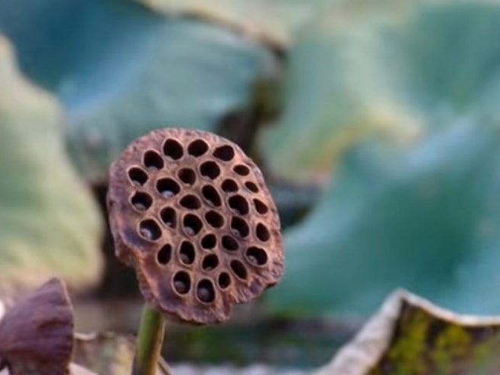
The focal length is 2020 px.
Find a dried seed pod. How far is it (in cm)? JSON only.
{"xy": [193, 223], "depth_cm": 107.5}
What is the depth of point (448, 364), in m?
1.671
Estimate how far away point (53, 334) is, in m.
1.110
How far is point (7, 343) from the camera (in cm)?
111.8
